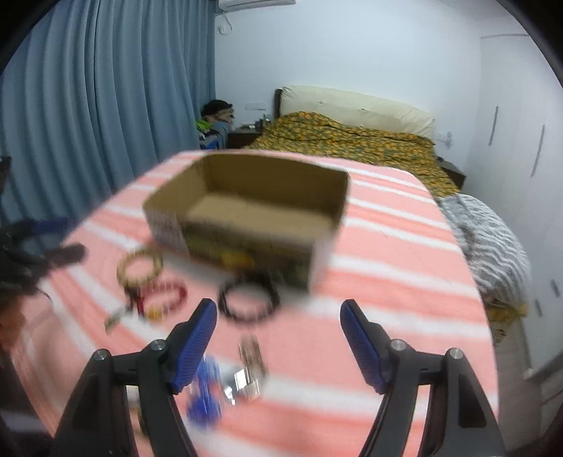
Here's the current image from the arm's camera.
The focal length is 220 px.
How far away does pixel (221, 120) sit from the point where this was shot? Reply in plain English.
Maybe 2.116 m.
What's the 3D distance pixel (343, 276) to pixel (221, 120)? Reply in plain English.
About 2.441 m.
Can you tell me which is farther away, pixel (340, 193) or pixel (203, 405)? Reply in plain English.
Pixel (340, 193), I'd say.
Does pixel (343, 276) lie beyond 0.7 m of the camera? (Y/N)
N.
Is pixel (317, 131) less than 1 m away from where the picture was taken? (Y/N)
N.
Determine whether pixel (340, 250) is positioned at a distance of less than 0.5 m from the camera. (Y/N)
Y.
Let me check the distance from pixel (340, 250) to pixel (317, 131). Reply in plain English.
1.796 m or so.
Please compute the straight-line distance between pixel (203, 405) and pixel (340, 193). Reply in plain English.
The distance is about 0.366 m.
